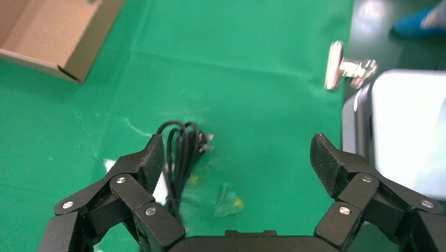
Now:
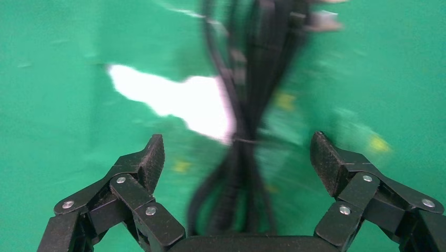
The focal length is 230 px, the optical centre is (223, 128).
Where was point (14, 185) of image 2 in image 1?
[22, 234]
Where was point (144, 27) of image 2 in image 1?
[126, 142]
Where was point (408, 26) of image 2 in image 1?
[244, 148]
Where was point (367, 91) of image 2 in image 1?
[230, 176]
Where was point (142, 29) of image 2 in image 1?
[125, 143]
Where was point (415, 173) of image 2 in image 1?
[254, 215]
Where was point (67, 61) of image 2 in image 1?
[80, 157]
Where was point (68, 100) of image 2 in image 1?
[75, 178]
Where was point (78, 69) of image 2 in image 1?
[85, 161]
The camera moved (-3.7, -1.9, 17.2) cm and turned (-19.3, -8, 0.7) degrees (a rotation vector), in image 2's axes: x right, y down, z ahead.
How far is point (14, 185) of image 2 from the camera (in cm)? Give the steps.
In image 1: (22, 234)
Lens distortion: small
Corrected for the turn = (22, 234) rotated by (19.3, 8, -0.7) degrees = (87, 146)
Shift in x = 87 − 14 = 73 px
Pixels from centre = 87 − 223 = -136 px
Depth = (focal length × move right − pixels from centre × move ahead) ÷ shift = (230 × (-3.7) − (-136) × 17.2) ÷ 73 = (-851 − (-2339.2)) ÷ 73 = 1488.2 ÷ 73 = 20.4 cm
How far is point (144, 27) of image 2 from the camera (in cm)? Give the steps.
In image 1: (126, 142)
Lens distortion: small
Corrected for the turn = (126, 142) rotated by (19.3, 8, -0.7) degrees = (159, 65)
Shift in y = 65 − 27 = 38 px
Pixels from centre = 65 − 128 = -63 px
Depth = (focal length × move down − pixels from centre × move ahead) ÷ shift = (230 × (-1.9) − (-63) × 17.2) ÷ 38 = (-437 − (-1083.6)) ÷ 38 = 646.6 ÷ 38 = 17.0 cm
